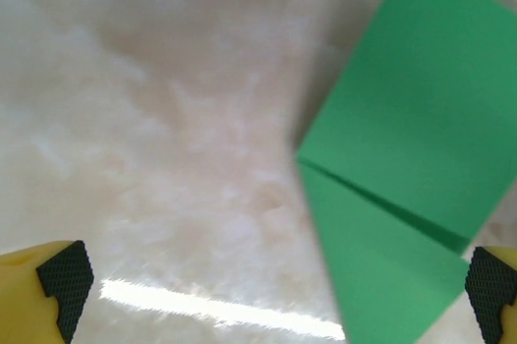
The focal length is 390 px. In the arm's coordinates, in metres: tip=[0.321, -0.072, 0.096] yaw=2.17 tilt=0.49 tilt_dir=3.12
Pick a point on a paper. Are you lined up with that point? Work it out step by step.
Paper: at (439, 120)
Going straight down, the gripper lands at: (223, 189)
Gap right in the picture ≈ 0.088 m
Gap up in the picture ≈ 0.031 m
Picture right, in the arm's axes = (cos(yaw), sin(yaw)) = (cos(2.17), sin(2.17)) = (-0.564, 0.826)
Picture up, in the arm's axes = (-sin(yaw), cos(yaw)) = (-0.826, -0.564)
Move = gap right × picture right + gap up × picture up = 0.088 × (-0.564, 0.826) + 0.031 × (-0.826, -0.564) = (-0.075, 0.055) m
New position = tip + move = (0.321, -0.072) + (-0.075, 0.055) = (0.246, -0.017) m
Distance to move = √((-0.075)² + 0.055²) = 0.093 m
Lined up (within 0.02 m)? 0.093 ≥ 0.02, so no
